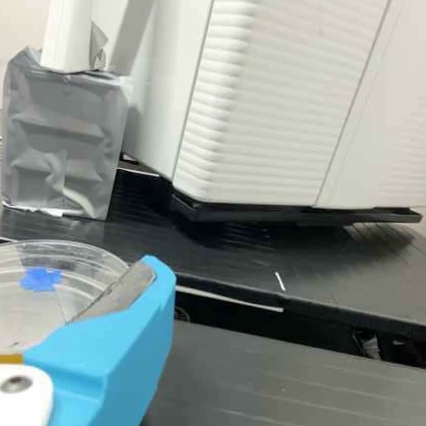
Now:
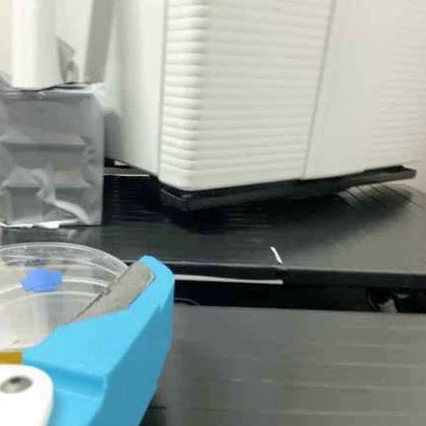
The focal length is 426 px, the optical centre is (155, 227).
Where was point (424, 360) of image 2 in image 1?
[422, 419]
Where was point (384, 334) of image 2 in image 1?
[384, 385]
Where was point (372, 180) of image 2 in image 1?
[379, 218]
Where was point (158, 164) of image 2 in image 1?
[174, 169]
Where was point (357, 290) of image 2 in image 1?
[355, 330]
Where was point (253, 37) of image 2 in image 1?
[293, 58]
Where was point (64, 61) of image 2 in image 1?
[95, 47]
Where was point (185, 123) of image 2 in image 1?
[209, 132]
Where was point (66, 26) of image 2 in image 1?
[99, 10]
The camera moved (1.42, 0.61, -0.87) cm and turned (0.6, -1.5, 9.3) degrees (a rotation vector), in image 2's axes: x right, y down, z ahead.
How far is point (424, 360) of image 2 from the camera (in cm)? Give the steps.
Match in image 1: (422, 419)
Lens distortion: small
With the camera's turn undone = (422, 419) rotated by (-0.6, 1.5, -9.3) degrees = (468, 380)
Disparity in x = 468 - 424 = 44 px
Pixels from centre = 468 - 155 = 313 px
Depth = (focal length * move right - pixels from centre * move ahead) / disparity = (426 * 1.42 - 313 * (-0.87)) / 44 = (604.92 - (-272.31)) / 44 = 877.23 / 44 = 19.9 cm
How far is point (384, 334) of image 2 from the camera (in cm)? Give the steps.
Match in image 1: (384, 385)
Lens distortion: small
With the camera's turn undone = (384, 385) rotated by (-0.6, 1.5, -9.3) degrees = (423, 352)
Disparity in x = 423 - 384 = 39 px
Pixels from centre = 423 - 155 = 268 px
Depth = (focal length * move right - pixels from centre * move ahead) / disparity = (426 * 1.42 - 268 * (-0.87)) / 39 = (604.92 - (-233.16)) / 39 = 838.08 / 39 = 21.5 cm
